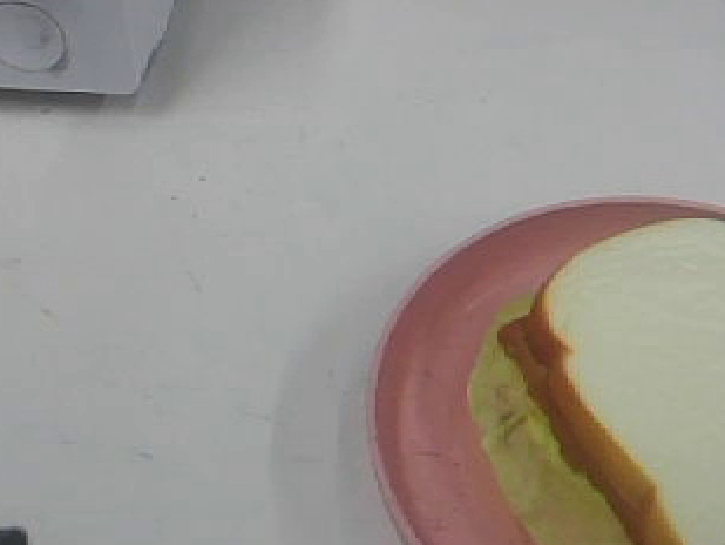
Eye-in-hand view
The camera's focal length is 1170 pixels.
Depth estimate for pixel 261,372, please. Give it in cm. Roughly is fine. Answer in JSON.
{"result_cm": 44}
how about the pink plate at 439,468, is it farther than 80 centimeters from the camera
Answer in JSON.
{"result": false}
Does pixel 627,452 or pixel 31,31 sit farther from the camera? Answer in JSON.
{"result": "pixel 31,31"}
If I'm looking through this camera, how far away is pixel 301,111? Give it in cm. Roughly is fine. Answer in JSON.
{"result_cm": 55}
